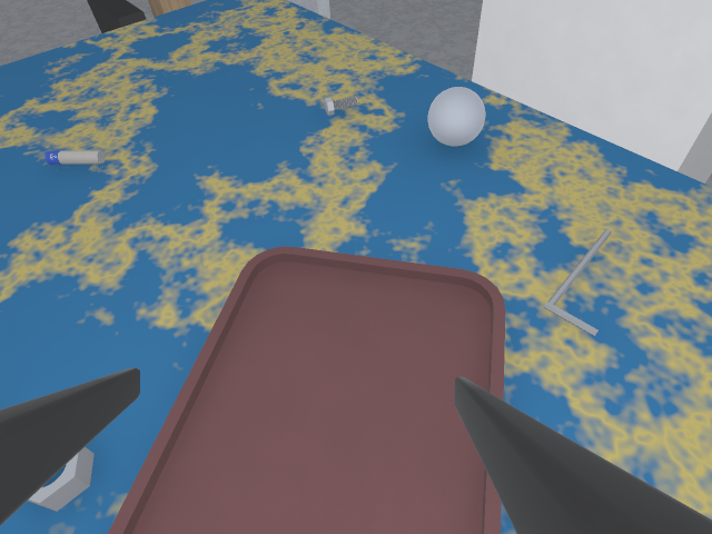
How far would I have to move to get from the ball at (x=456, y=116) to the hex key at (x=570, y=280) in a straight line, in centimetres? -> 14.2 centimetres.
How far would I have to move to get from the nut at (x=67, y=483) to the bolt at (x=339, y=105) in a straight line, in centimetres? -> 32.6 centimetres.
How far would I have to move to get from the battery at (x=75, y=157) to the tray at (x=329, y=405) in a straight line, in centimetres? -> 29.7 centimetres.
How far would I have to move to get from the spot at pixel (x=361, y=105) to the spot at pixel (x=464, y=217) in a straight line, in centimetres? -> 16.5 centimetres.
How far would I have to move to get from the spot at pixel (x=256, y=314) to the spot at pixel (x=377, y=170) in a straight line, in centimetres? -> 15.0 centimetres.
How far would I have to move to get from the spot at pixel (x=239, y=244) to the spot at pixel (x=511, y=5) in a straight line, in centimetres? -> 111.5 centimetres.
